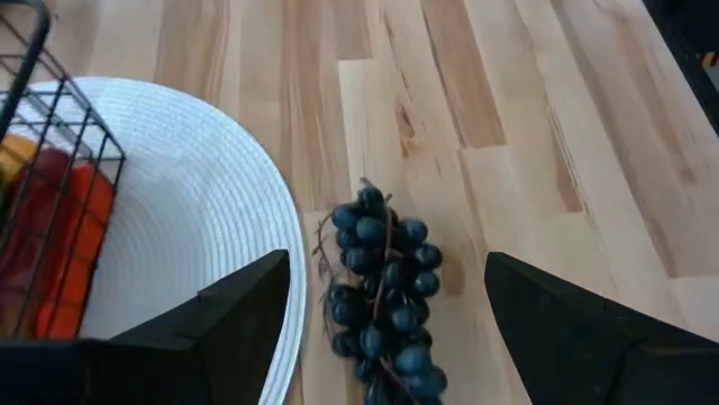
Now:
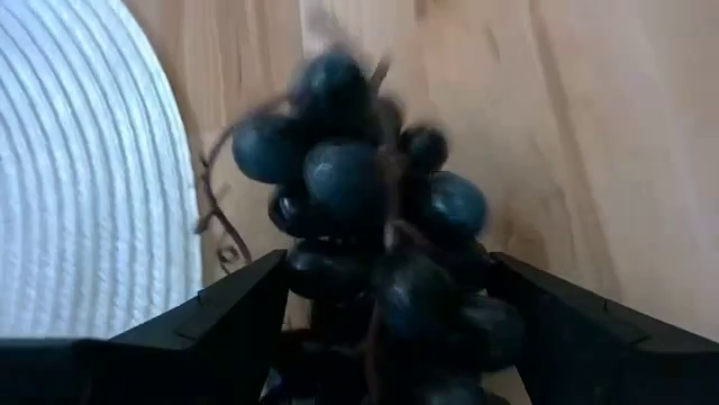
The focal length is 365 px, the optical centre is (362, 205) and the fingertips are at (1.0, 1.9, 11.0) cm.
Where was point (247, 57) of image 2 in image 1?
[323, 179]
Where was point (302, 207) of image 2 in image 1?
[354, 239]
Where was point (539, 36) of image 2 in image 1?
[463, 166]
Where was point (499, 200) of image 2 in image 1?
[441, 244]
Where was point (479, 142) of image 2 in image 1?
[431, 214]
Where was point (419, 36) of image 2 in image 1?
[404, 166]
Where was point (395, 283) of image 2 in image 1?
[389, 268]
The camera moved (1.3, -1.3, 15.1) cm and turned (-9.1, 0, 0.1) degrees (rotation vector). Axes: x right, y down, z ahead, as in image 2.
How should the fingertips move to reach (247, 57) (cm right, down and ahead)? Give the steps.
In image 1: (323, 179)
Lens distortion: small
With the camera's turn undone = (323, 179) rotated by (9.1, 0, -0.1) degrees = (322, 120)
Shift in x = 322 - 247 = 75 px
Pixels from centre = 322 - 362 = -40 px
Depth = (focal length * move right - pixels from centre * move ahead) / shift = (365 * 1.3 - (-40) * 15.1) / 75 = (474.5 - (-604)) / 75 = 1078.5 / 75 = 14.4 cm
Right of the camera = (x - centre x) * depth / focal length = (247 - 362) * 14.4 / 365 = -4.5 cm
Down from the camera = (y - centre y) * depth / focal length = (57 - 205) * 14.4 / 365 = -5.8 cm
From the fingertips = (right, down, depth) - fingertips = (-4.5, -5.8, 14.4) - (1.0, 1.9, 11.0) = (-5.5, -7.7, 3.4) cm
Between the fingers? no
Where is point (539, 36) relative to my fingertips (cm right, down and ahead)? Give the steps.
In image 1: (463, 166)
Lens distortion: small
With the camera's turn undone = (463, 166) rotated by (9.1, 0, -0.1) degrees = (466, 106)
Shift in x = 466 - 539 = -73 px
Pixels from centre = 466 - 362 = 104 px
Depth = (focal length * move right - pixels from centre * move ahead) / shift = (365 * 1.3 - 104 * 15.1) / (-73) = (474.5 - 1570.4) / (-73) = -1095.9 / (-73) = 15.0 cm
Right of the camera = (x - centre x) * depth / focal length = (539 - 362) * 15.0 / 365 = 7.3 cm
Down from the camera = (y - centre y) * depth / focal length = (36 - 205) * 15.0 / 365 = -6.9 cm
From the fingertips = (right, down, depth) - fingertips = (7.3, -6.9, 15.0) - (1.0, 1.9, 11.0) = (6.3, -8.8, 4.0) cm
Between the fingers? no
